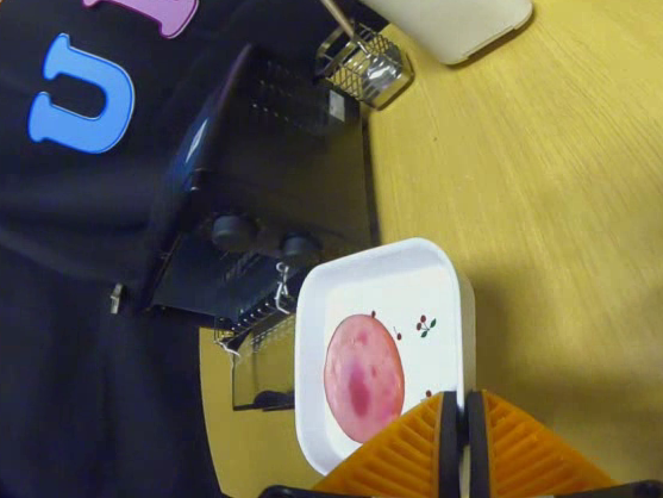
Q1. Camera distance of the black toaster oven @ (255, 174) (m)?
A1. 0.312 metres

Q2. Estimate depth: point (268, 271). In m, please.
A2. 0.436 metres

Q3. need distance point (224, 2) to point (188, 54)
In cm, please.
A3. 15.2 centimetres

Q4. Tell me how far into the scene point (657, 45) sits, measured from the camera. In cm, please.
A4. 18.5 centimetres

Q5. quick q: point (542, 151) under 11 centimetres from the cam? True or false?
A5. false

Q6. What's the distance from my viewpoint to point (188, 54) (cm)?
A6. 71.6 centimetres

